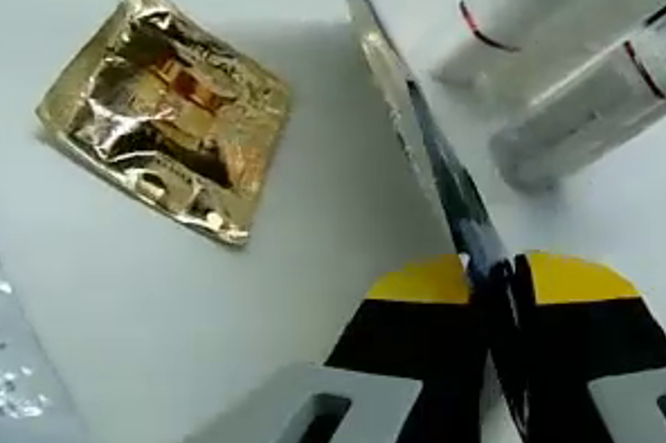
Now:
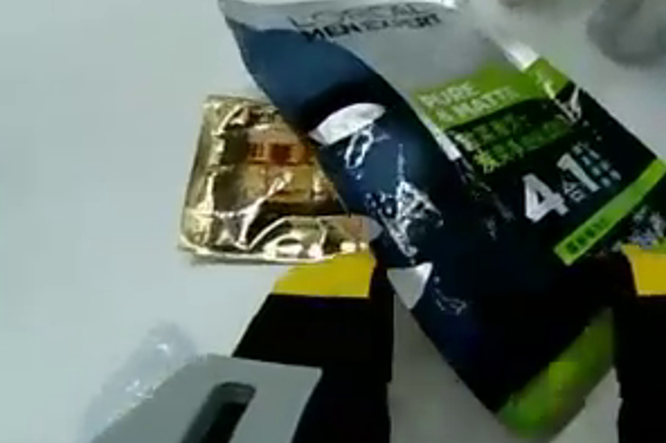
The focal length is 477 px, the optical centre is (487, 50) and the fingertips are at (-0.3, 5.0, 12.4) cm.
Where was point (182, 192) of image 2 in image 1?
[70, 58]
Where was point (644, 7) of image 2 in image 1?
[561, 145]
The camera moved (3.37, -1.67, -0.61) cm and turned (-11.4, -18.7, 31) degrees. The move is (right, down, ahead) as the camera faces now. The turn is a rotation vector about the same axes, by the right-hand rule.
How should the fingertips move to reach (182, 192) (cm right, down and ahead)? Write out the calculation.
Match in image 1: (70, 58)
Lens distortion: too large to triangulate
Estimated depth ≈ 12.8 cm
Right of the camera ≈ -10.0 cm
Down from the camera ≈ 4.6 cm
From the fingertips = (right, down, depth) - fingertips = (-10.0, 4.6, 12.8) - (-0.3, 5.0, 12.4) = (-9.7, -0.4, 0.4) cm
Would the fingertips close on that exact spot? no
